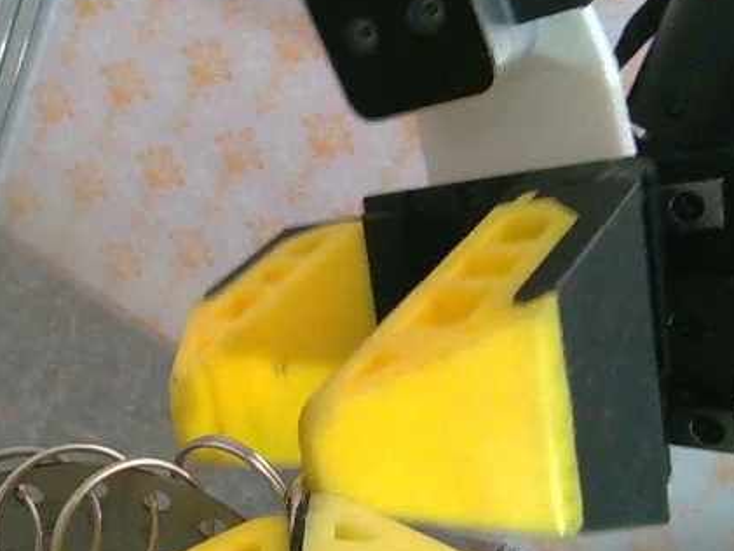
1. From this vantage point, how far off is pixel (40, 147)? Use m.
approx. 0.734 m
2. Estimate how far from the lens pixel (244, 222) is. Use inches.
approx. 28.1 in
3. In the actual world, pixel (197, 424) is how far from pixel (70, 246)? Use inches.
approx. 28.5 in
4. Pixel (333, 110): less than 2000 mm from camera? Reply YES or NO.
YES
